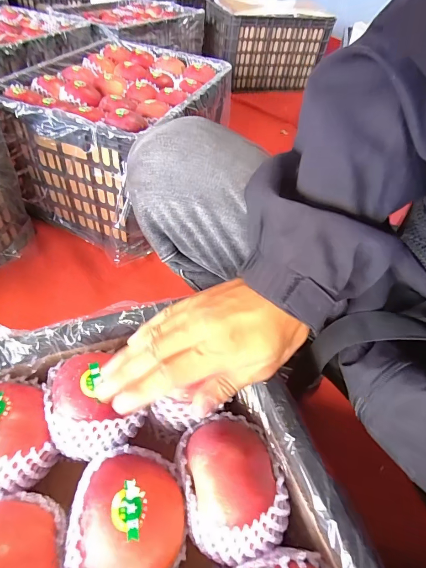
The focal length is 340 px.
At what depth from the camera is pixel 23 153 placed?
2.203 ft

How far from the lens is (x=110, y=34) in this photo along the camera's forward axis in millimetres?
1024

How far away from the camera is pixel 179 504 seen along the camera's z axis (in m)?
0.263

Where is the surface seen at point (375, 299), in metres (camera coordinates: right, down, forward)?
(0.141, 0.012, 0.315)

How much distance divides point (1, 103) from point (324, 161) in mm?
629

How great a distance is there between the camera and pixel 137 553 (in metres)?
0.235

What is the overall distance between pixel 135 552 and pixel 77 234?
682 millimetres

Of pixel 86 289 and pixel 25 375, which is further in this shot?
pixel 86 289

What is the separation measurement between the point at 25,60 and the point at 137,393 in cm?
102.2

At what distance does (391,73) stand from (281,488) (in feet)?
1.052

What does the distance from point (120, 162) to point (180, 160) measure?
0.382 metres

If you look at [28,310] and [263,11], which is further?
[263,11]

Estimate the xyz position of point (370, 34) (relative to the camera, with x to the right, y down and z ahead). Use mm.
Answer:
(141, -224, 302)

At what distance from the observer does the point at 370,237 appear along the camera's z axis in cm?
25.0

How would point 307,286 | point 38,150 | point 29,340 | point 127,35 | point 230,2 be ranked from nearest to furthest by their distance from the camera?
point 307,286 < point 29,340 < point 38,150 < point 127,35 < point 230,2

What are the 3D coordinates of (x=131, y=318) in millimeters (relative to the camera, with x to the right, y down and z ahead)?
(-79, 31, 327)

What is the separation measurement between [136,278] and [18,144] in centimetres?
36.8

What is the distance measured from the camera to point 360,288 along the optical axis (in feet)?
0.968

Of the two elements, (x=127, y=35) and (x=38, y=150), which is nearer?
(x=38, y=150)

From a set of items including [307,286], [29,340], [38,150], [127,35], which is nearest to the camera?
[307,286]

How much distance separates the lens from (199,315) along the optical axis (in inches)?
10.22

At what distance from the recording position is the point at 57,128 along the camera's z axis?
579 mm

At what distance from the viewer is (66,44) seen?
37.35 inches
